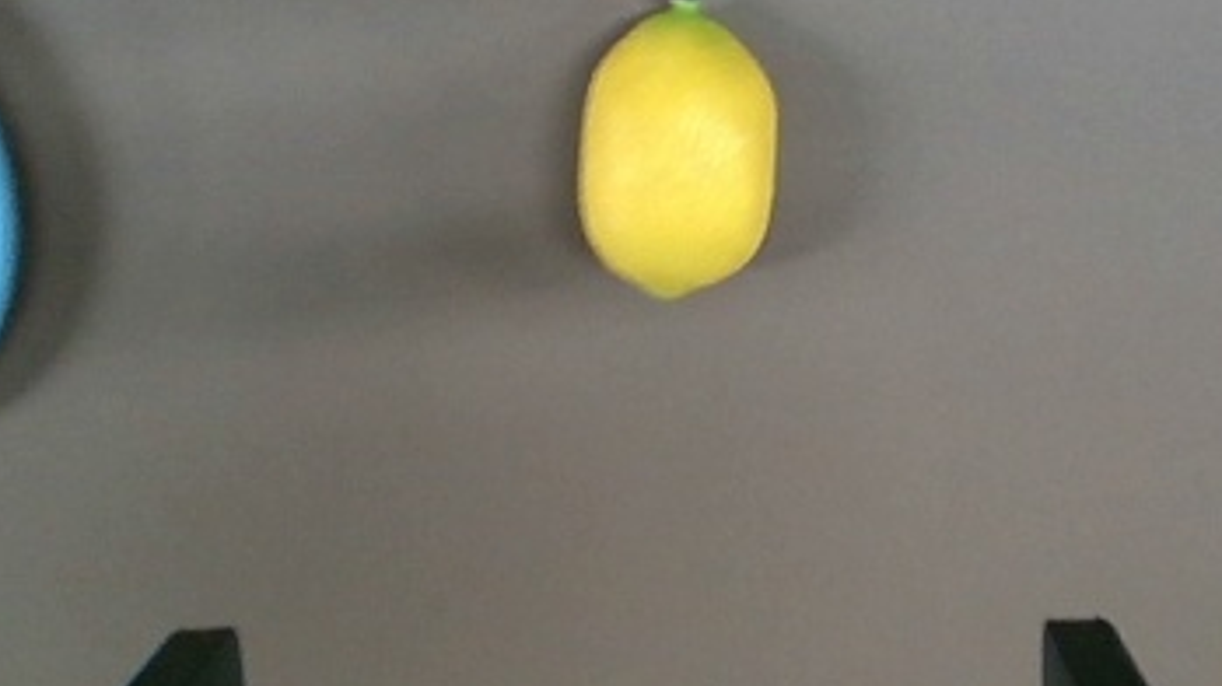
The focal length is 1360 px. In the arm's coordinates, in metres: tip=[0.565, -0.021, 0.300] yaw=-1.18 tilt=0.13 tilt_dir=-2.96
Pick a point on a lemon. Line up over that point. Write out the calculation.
Lemon: at (677, 117)
Spot straight below the gripper: (713, 152)
Error right in the picture ≈ -0.010 m
Error up in the picture ≈ 0.010 m
Picture right, in the arm's axes = (cos(yaw), sin(yaw)) = (cos(-1.18), sin(-1.18)) = (0.381, -0.925)
Picture up, in the arm's axes = (-sin(yaw), cos(yaw)) = (0.925, 0.381)
Move = error right × picture right + error up × picture up = -0.010 × (0.381, -0.925) + 0.010 × (0.925, 0.381) = (0.005, 0.013) m
Goal = tip + move = (0.565, -0.021) + (0.005, 0.013) = (0.570, -0.008) m
Distance to move = √(0.005² + 0.013²) = 0.014 m
Lined up before the move (within 0.02 m)? 0.014 < 0.02, so yes
